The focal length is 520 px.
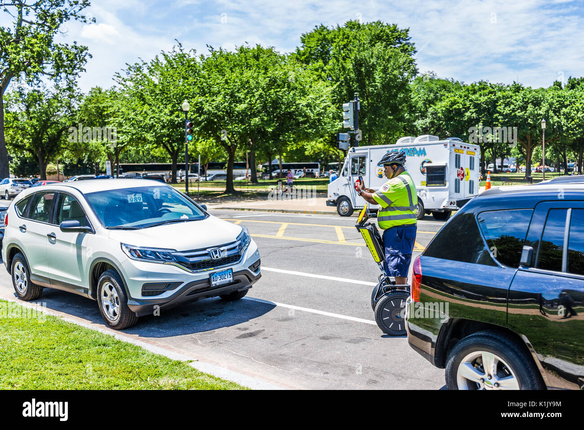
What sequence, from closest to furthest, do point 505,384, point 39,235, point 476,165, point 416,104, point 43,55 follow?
point 505,384 → point 39,235 → point 476,165 → point 43,55 → point 416,104

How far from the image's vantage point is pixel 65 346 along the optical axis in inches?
206

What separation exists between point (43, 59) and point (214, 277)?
33240 mm

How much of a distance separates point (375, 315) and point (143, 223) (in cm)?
314

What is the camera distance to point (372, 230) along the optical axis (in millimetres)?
5836

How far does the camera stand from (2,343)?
5320 mm

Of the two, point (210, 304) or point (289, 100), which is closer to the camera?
point (210, 304)

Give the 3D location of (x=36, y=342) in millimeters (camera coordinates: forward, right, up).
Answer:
(5359, -2627, -1303)

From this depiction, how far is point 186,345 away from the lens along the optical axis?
566 centimetres

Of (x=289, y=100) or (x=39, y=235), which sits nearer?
(x=39, y=235)

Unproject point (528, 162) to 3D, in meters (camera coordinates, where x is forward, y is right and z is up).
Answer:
(50.62, 22.98, 5.08)

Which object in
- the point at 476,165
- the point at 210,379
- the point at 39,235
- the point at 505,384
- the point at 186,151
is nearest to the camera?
the point at 505,384

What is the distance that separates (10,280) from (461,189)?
572 inches

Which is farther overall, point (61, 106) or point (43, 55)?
point (61, 106)

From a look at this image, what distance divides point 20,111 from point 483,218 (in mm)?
55656

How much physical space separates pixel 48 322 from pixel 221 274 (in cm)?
208

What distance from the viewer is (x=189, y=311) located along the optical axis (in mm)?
7078

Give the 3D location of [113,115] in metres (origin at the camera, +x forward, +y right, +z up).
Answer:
(51.12, -17.49, 9.70)

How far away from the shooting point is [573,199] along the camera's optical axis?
10.6 ft

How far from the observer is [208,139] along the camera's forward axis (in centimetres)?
3666

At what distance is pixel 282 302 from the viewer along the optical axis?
24.1 ft

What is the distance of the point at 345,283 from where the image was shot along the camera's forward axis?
8359 mm

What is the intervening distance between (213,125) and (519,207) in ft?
104
